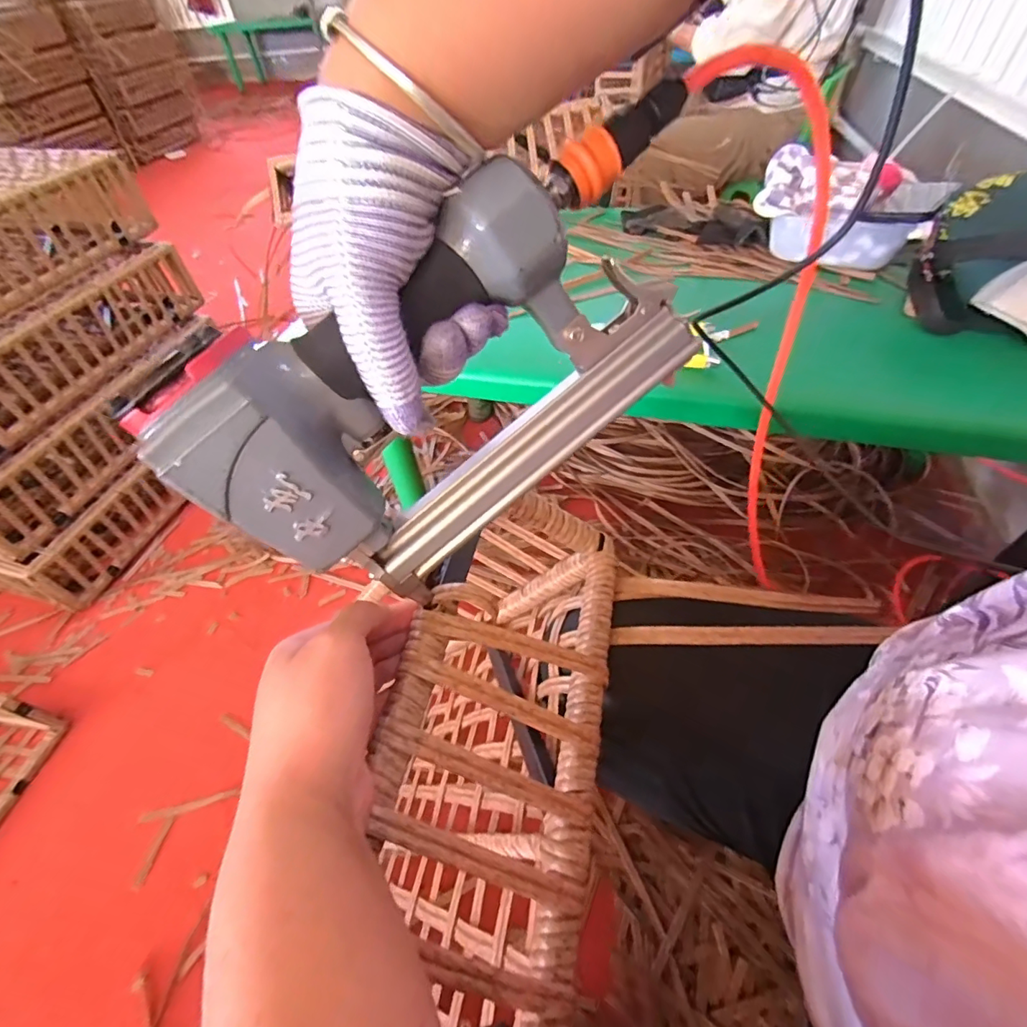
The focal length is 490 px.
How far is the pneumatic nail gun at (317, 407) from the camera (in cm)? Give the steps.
Edges: (195, 504), (546, 189)
Actual size ≈ 23.6 cm
Apparent size = √((546 − 195)² + (504 − 189)²) = 472 px
Distance = focal length × actual size ÷ apparent size = 490 × 23.6 ÷ 472 = 24.5 cm
